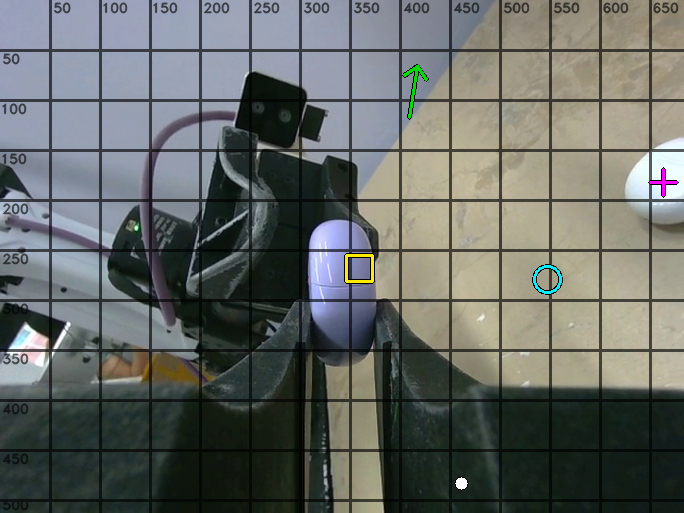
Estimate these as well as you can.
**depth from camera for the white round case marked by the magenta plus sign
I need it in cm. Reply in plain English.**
I'd say 22.2 centimeters.

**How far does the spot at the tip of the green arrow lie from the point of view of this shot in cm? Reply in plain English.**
Close to 63.7 centimeters.

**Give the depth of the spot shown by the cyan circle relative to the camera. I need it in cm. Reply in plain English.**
Estimated at 28.9 centimeters.

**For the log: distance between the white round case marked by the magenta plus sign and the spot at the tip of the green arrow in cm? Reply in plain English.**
49.1 centimeters or so.

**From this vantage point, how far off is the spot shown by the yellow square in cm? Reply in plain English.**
Approximately 12.4 centimeters.

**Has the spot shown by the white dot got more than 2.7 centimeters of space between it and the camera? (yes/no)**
yes

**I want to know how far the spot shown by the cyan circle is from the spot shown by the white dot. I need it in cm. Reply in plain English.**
Best guess: 27.8 centimeters.

